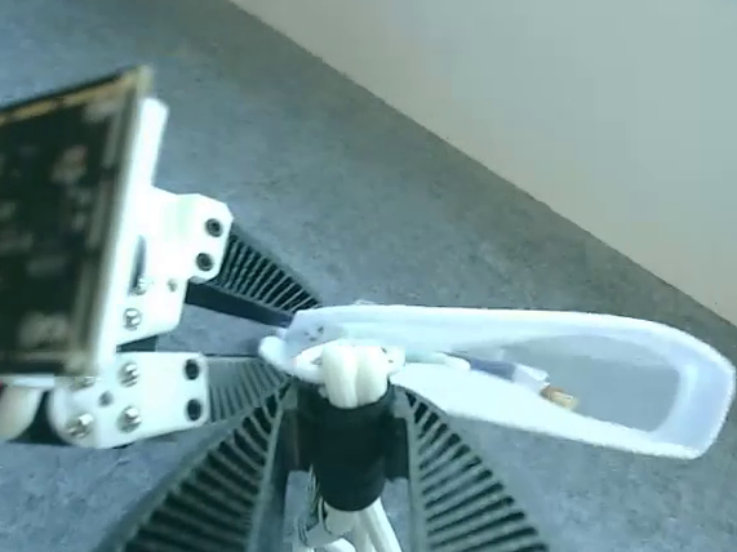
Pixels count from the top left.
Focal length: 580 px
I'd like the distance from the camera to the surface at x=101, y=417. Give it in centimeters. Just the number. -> 14.4
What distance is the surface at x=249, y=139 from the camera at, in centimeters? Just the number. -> 50.2
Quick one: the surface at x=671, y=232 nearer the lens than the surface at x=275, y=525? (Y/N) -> N
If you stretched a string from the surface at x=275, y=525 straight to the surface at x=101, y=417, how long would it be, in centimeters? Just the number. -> 7.2
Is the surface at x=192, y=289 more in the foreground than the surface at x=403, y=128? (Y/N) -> Y
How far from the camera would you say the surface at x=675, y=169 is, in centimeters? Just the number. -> 46.2
